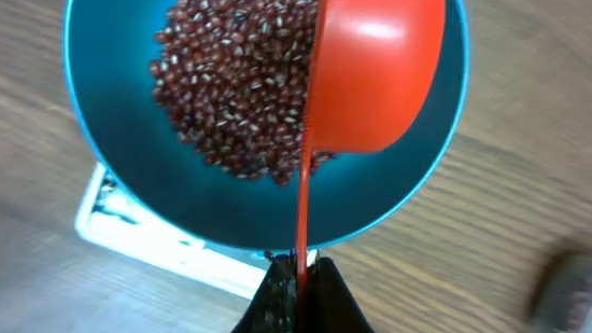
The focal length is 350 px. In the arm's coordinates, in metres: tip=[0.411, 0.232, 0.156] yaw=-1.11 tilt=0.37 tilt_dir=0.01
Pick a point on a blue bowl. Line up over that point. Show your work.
Blue bowl: pixel (235, 211)
Where the gripper would land: (281, 190)
Error right in the image ≈ -0.025 m
Error up in the image ≈ -0.005 m
Image right, in the arm's axes = (cos(yaw), sin(yaw)) = (cos(-1.11), sin(-1.11)) = (0.445, -0.896)
Image up, in the arm's axes = (-sin(yaw), cos(yaw)) = (0.896, 0.445)
Move = error right × image right + error up × image up = -0.025 × (0.445, -0.896) + (-0.005) × (0.896, 0.445) = (-0.016, 0.020) m
Goal = tip + move = (0.411, 0.232) + (-0.016, 0.020) = (0.395, 0.252) m
Distance to move = √((-0.016)² + 0.020²) = 0.026 m
Lined up to begin with (within 0.02 m)? 0.026 ≥ 0.02, so no
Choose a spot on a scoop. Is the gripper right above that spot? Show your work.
Scoop: pixel (381, 18)
Where the gripper would land: (281, 190)
Error right in the image ≈ 0.017 m
Error up in the image ≈ 0.068 m
Image right, in the arm's axes = (cos(yaw), sin(yaw)) = (cos(-1.11), sin(-1.11)) = (0.445, -0.896)
Image up, in the arm's axes = (-sin(yaw), cos(yaw)) = (0.896, 0.445)
Move = error right × image right + error up × image up = 0.017 × (0.445, -0.896) + 0.068 × (0.896, 0.445) = (0.068, 0.015) m
Goal = tip + move = (0.411, 0.232) + (0.068, 0.015) = (0.479, 0.247) m
Distance to move = √(0.068² + 0.015²) = 0.070 m
Lined up (within 0.02 m)? 0.070 ≥ 0.02, so no
